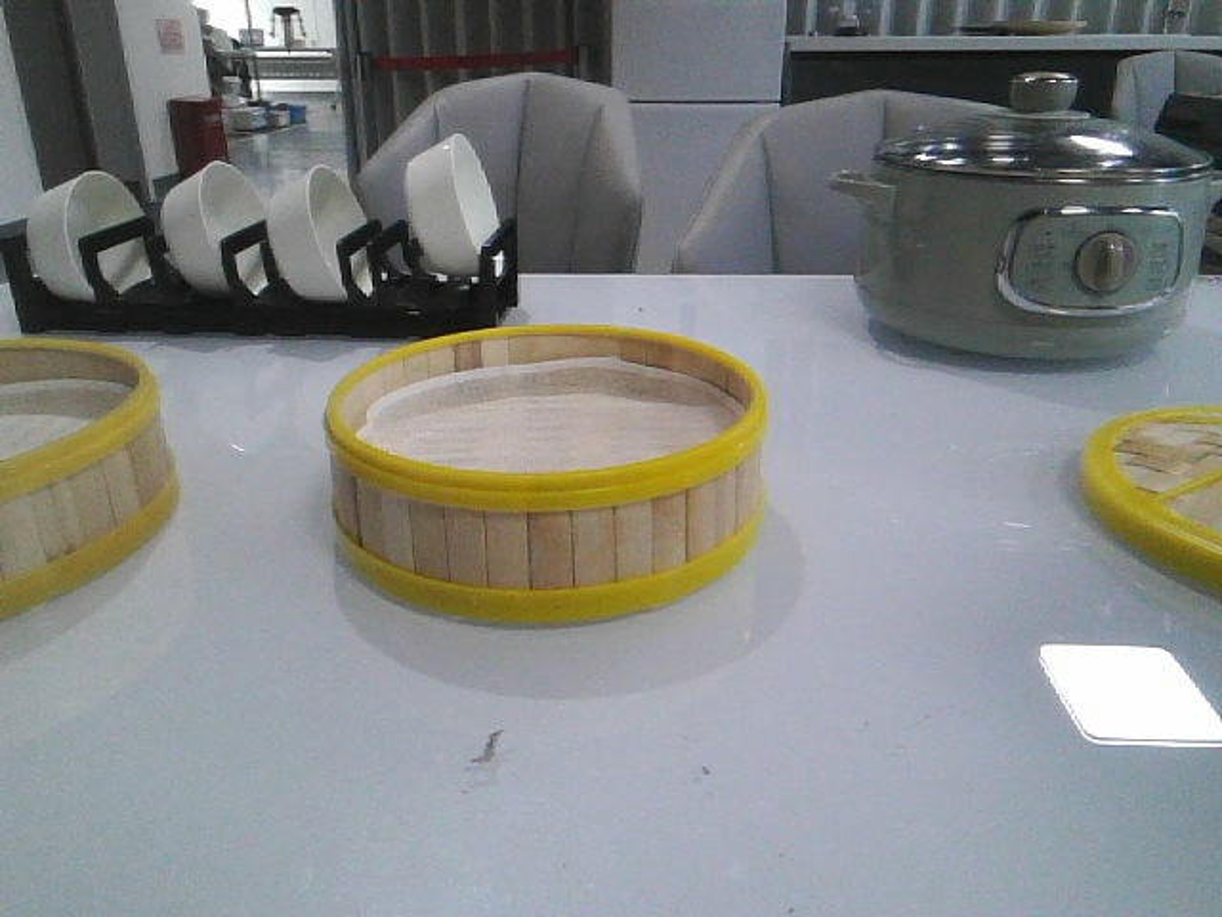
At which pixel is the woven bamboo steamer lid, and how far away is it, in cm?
(1142, 514), 44.9 cm
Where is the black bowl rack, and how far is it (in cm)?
(125, 287), 84.8 cm
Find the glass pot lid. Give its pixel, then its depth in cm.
(1043, 132), 69.8 cm
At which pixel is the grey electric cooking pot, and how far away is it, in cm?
(1035, 270), 63.6 cm
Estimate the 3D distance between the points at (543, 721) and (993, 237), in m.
0.484
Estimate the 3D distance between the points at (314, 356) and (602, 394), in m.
0.289
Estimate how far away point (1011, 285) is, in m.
0.644
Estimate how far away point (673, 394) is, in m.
0.554
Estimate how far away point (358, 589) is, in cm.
43.3
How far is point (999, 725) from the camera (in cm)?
34.6
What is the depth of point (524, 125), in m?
1.588
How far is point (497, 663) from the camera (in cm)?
38.3
